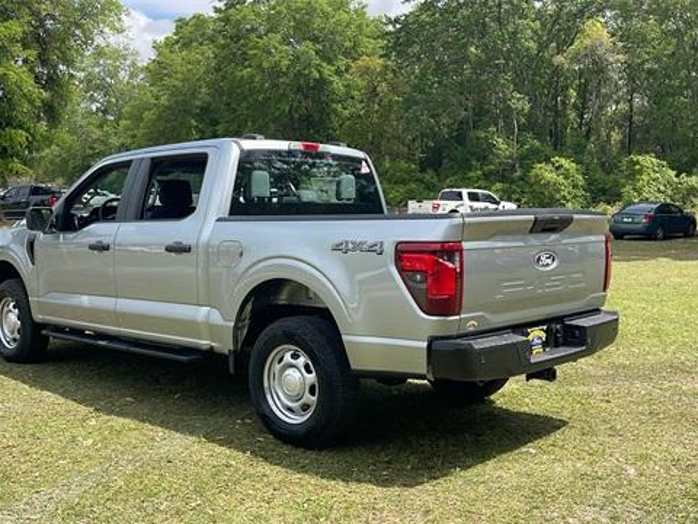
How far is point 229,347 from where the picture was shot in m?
5.53

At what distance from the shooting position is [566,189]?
40688mm

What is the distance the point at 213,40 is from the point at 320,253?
55280mm

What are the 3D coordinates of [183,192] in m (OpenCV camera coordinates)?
(-1.27, -0.53, 6.16)

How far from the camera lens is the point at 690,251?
22843mm

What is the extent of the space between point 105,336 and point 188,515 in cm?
289

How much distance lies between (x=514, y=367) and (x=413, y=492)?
3.00 feet

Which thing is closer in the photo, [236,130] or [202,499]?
[202,499]

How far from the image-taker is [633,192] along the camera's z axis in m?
39.3

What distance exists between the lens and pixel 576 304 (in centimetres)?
532

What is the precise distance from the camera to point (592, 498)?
434cm

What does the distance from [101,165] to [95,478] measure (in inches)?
121

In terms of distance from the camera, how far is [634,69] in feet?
156

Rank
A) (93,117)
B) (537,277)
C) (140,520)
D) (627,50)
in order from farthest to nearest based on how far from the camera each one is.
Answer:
(93,117), (627,50), (537,277), (140,520)

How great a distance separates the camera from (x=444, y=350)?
4.42 meters

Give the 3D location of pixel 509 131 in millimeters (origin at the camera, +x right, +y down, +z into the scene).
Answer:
(9481, -7695, 48072)

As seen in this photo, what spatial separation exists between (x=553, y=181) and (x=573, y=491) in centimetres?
3757

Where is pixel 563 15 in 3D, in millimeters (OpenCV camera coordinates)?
(12592, -14496, 47963)

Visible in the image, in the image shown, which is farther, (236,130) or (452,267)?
(236,130)

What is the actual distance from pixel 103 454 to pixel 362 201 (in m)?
2.90

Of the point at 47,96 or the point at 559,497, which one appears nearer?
the point at 559,497

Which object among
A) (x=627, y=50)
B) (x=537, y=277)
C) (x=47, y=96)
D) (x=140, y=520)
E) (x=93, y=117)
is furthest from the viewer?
(x=93, y=117)

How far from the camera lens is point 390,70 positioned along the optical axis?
4894cm
